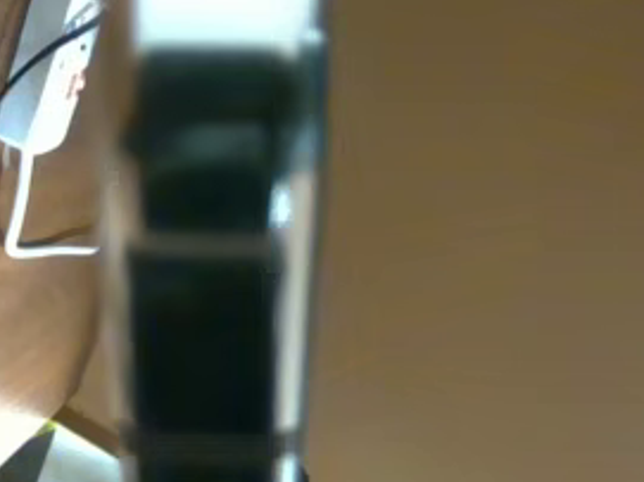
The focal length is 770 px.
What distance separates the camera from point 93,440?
94.7 cm

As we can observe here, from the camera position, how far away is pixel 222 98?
0.05 meters

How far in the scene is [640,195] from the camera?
80.0 cm

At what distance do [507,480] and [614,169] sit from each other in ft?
1.14

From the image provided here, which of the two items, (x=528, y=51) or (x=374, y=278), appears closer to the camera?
(x=528, y=51)

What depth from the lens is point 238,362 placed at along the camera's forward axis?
50mm

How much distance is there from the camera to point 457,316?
2.752 feet

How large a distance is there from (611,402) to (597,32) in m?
0.37

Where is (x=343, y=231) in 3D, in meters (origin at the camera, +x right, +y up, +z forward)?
(0.020, 0.009, 0.844)

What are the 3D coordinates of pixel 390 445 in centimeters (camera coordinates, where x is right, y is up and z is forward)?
(7.6, -23.3, 87.4)

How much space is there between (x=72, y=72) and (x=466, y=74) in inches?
17.31

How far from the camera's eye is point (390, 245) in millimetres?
838

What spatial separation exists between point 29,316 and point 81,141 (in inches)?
6.93

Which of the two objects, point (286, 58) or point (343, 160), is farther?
point (343, 160)

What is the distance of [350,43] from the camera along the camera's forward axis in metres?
0.82

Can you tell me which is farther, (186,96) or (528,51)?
(528,51)

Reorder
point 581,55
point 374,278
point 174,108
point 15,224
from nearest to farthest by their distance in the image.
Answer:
point 174,108 → point 15,224 → point 581,55 → point 374,278

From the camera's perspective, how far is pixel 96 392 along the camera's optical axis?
0.98 m

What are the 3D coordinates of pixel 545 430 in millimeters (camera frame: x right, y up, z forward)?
(238, -206, 846)

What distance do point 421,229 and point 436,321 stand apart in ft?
0.33

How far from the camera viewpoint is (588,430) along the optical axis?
2.755 ft

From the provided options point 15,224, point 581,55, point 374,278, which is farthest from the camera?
point 374,278

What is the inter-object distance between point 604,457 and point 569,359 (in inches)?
4.55
